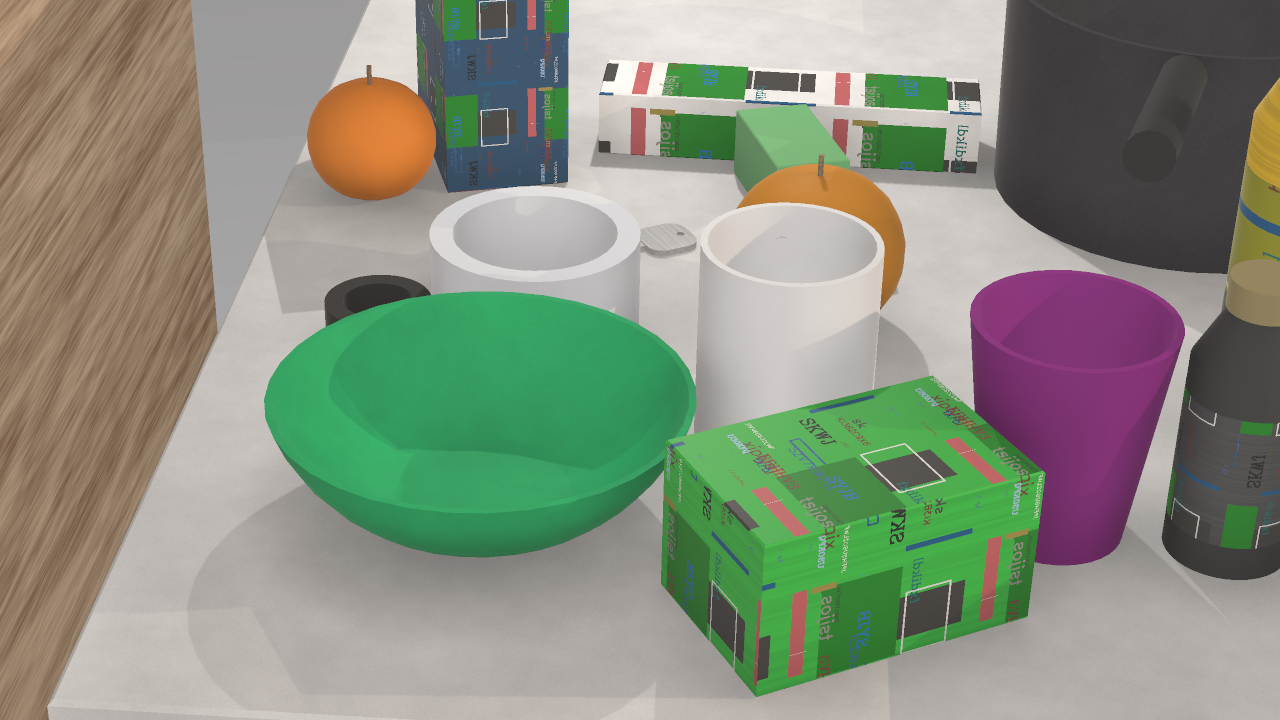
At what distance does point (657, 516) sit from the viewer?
0.968 metres

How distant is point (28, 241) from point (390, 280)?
686mm

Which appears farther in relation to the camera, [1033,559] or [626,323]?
[626,323]

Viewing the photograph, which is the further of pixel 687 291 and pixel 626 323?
pixel 687 291

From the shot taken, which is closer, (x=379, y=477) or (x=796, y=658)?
(x=796, y=658)

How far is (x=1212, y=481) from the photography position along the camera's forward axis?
919 mm

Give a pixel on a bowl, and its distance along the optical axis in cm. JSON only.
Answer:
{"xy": [480, 419], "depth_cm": 101.7}

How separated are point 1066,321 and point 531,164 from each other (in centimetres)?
36.3

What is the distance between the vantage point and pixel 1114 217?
3.820ft

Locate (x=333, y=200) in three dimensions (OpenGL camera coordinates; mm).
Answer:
(-158, 82, -1216)

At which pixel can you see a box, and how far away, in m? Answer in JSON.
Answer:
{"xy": [848, 532], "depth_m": 0.847}

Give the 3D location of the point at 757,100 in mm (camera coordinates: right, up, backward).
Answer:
(62, 137, -1248)

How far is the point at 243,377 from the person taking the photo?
1059mm

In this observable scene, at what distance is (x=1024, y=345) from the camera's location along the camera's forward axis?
37.90 inches

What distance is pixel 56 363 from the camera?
70.34 inches

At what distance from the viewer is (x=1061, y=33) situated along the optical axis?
3.754 feet

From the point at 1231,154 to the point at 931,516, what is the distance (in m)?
0.357

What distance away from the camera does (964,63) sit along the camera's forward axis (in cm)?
138.9

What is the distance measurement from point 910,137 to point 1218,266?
0.182 meters
